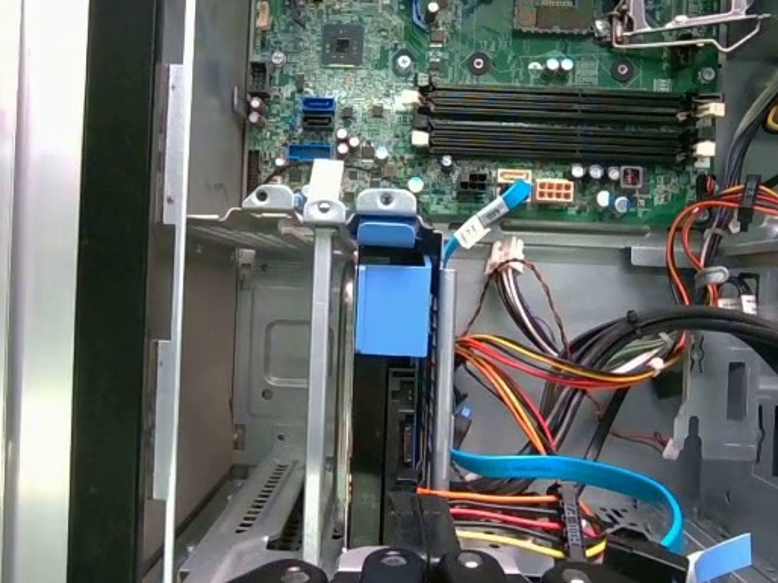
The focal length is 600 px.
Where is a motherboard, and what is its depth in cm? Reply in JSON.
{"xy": [435, 53], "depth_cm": 31.0}
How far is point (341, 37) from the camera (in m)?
0.311
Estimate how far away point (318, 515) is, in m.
0.177
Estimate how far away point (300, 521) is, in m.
0.240
